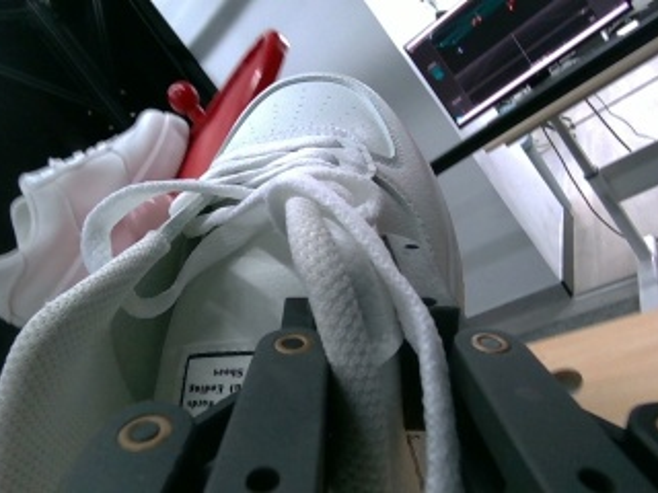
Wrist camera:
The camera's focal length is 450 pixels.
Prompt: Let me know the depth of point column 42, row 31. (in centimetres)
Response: The camera is 152.4 centimetres from point column 42, row 31.

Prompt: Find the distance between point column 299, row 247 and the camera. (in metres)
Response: 0.085 metres from the camera.

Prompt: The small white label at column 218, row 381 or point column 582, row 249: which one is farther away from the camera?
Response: Farther: point column 582, row 249

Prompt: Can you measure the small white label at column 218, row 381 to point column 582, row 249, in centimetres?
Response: 216.2 centimetres or so.

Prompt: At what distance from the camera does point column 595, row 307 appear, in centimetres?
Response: Depth: 157.9 centimetres.

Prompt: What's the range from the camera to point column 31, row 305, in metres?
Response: Estimated at 0.337 metres.

